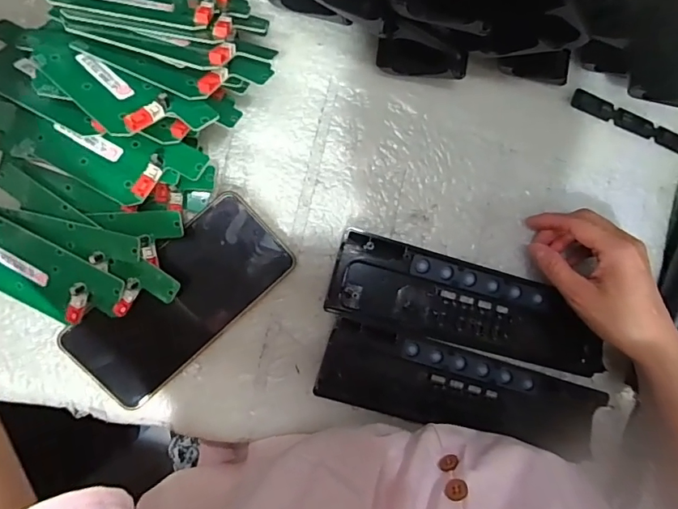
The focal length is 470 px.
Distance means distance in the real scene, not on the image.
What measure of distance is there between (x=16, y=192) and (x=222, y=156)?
5.41 inches

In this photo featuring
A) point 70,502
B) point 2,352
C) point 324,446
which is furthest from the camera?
point 2,352

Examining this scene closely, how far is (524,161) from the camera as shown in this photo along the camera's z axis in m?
0.400

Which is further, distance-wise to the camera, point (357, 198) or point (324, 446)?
point (357, 198)

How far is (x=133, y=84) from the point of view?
0.302m

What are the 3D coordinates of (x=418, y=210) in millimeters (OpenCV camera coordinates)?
(67, -37, 392)

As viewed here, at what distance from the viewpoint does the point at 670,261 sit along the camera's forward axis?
410mm

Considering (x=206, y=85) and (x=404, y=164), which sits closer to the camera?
(x=206, y=85)

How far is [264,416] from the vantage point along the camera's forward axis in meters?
0.380

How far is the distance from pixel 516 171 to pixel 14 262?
1.272 feet

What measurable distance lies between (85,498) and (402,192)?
293 millimetres

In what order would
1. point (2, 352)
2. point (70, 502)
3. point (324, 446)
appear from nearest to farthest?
point (70, 502), point (324, 446), point (2, 352)

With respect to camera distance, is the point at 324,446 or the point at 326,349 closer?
the point at 324,446

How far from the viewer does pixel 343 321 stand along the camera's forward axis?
375 mm

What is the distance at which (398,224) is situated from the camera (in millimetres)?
391

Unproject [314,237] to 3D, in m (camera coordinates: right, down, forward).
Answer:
(-0.019, -0.013, 0.383)

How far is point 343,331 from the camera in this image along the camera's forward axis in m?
0.376

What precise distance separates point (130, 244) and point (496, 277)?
0.285m

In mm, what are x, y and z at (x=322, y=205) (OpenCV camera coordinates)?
(-12, -39, 382)

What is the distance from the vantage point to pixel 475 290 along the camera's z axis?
0.394m

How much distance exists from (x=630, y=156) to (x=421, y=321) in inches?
9.45

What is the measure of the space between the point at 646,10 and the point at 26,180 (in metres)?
0.459

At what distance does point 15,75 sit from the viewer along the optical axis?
1.076ft
